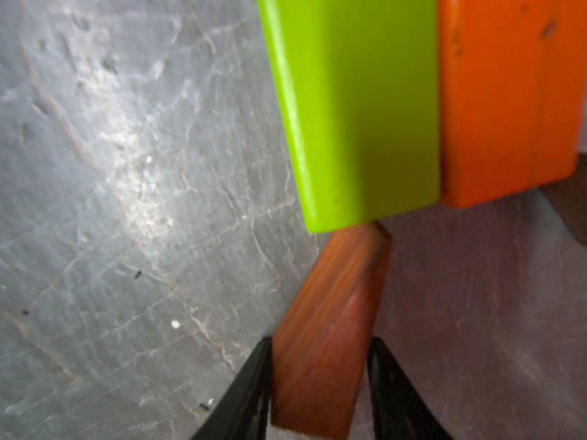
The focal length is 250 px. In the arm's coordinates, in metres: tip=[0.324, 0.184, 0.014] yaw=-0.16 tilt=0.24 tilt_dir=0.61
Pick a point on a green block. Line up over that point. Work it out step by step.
Green block: pixel (353, 52)
Going straight down, the gripper lands at: (318, 356)
Gap right in the image ≈ 0.001 m
Gap up in the image ≈ 0.088 m
Image right, in the arm's axes = (cos(yaw), sin(yaw)) = (cos(-0.16), sin(-0.16)) = (0.987, -0.159)
Image up, in the arm's axes = (-sin(yaw), cos(yaw)) = (0.159, 0.987)
Move = gap right · image right + gap up · image up = 0.001 · (0.987, -0.159) + 0.088 · (0.159, 0.987) = (0.015, 0.087) m
Target = tip + move = (0.324, 0.184) + (0.015, 0.087) = (0.339, 0.271) m
Distance to move = √(0.015² + 0.087²) = 0.088 m
Already lined up (within 0.02 m)? 0.088 ≥ 0.02, so no
